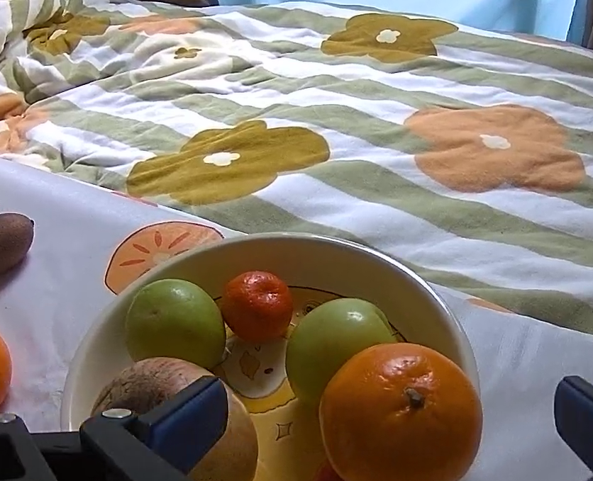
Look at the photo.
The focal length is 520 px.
If I'm looking through this camera, how far away is the bowl seen at x=451, y=318 (millimetres)? Leave out the unit.
248
Give the 3D distance separating the spot at x=529, y=258 and the bowl seen at x=451, y=318. Report lengths in millimetres. Leave out the unit.
373
The spot at x=476, y=42 — depth (millimetres)? Leave out the unit.
1016
Using depth, how far is the spot at x=476, y=42 from the spot at x=346, y=45 (millimetres)? Leave out the unit.
279
Is the spot at x=529, y=258 nearer to the point the photo was taken from than the spot at x=233, y=303? Write 1 for yes and 0 for no.
0
Is the spot at x=189, y=125 nearer the camera than the spot at x=506, y=254 is? Write 1 for yes and 0 for no.
0
